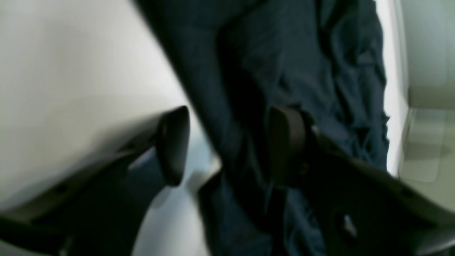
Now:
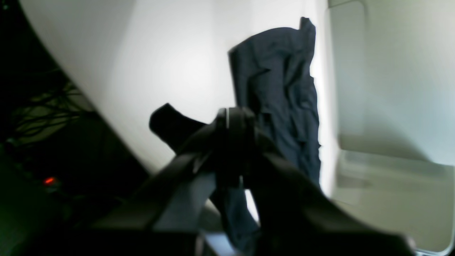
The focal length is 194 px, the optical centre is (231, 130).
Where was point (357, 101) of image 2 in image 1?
[445, 30]
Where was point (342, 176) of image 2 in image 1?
[410, 144]
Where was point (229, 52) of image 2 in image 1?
out of view
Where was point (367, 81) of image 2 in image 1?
out of view
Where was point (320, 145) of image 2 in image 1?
[387, 118]
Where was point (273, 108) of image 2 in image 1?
[300, 86]
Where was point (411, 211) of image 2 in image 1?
out of view
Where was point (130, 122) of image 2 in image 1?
out of view
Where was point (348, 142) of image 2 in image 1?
[422, 97]
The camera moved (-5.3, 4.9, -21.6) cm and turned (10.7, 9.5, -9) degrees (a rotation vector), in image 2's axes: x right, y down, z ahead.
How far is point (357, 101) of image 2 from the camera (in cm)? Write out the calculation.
Match in image 1: (445, 30)
Lens distortion: too large to triangulate
Estimated depth ≈ 79.5 cm
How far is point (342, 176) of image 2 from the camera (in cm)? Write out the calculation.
Match in image 1: (410, 144)
Lens distortion: small
Corrected for the turn = (410, 144) rotated by (-10.7, -9.5, 9) degrees = (357, 201)
Disparity in y = 201 - 176 = 25 px
Pixels from centre = 201 - 130 = 71 px
Depth = (focal length × move down - pixels from centre × move ahead) / disparity = (194 × 4.9 - 71 × (-21.6)) / 25 = (950.6 - (-1533.6)) / 25 = 2484.2 / 25 = 99.4 cm
